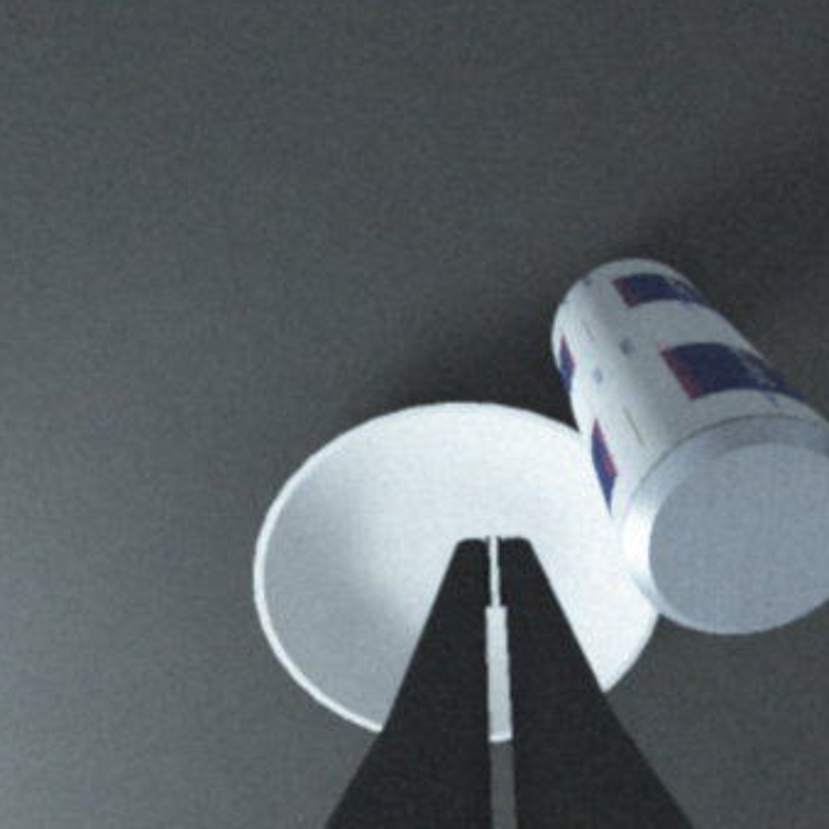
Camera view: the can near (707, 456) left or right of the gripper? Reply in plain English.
Right, I think.
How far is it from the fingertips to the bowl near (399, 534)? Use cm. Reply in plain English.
That's about 16.7 centimeters.
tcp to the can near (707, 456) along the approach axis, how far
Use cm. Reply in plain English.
Roughly 1.1 centimeters ahead of the tips.
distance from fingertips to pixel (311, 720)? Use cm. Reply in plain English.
24.3 centimeters in a straight line.
